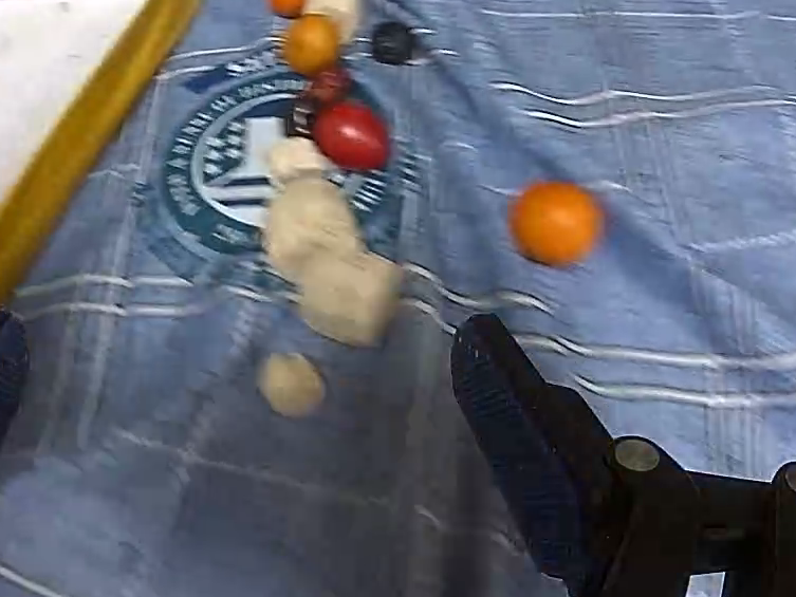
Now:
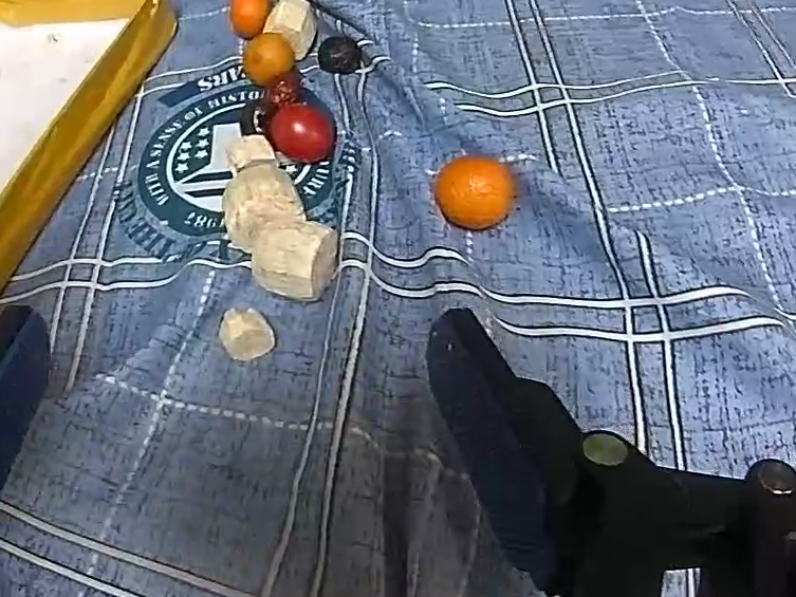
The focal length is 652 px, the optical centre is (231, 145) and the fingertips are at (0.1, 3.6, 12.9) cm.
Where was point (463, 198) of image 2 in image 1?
[542, 230]
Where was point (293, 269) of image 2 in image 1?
[348, 311]
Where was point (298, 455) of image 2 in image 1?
[350, 533]
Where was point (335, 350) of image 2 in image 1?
[394, 409]
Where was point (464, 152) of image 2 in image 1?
[539, 172]
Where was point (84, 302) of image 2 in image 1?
[99, 330]
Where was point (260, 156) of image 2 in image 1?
[306, 165]
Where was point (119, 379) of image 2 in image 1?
[144, 435]
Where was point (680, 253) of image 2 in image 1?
[769, 304]
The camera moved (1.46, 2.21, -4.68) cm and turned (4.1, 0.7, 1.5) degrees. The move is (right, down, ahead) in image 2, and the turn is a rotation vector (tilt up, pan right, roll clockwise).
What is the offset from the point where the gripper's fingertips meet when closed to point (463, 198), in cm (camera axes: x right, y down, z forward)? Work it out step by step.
In image 1: (542, 230)
Lens distortion: too large to triangulate
Depth by eye: about 26.4 cm
Right of the camera: about 9.9 cm
Down from the camera: about 2.3 cm
Offset = (right, down, depth) - fingertips = (9.9, 2.3, 26.4) - (0.1, 3.6, 12.9) = (9.8, -1.3, 13.5) cm
Between the fingers? no
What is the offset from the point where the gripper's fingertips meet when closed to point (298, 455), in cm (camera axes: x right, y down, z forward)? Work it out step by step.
In image 1: (350, 533)
Lens distortion: too large to triangulate
Depth by eye: about 22.0 cm
Right of the camera: about 2.5 cm
Down from the camera: about 11.5 cm
Offset = (right, down, depth) - fingertips = (2.5, 11.5, 22.0) - (0.1, 3.6, 12.9) = (2.4, 7.9, 9.1) cm
Between the fingers? no
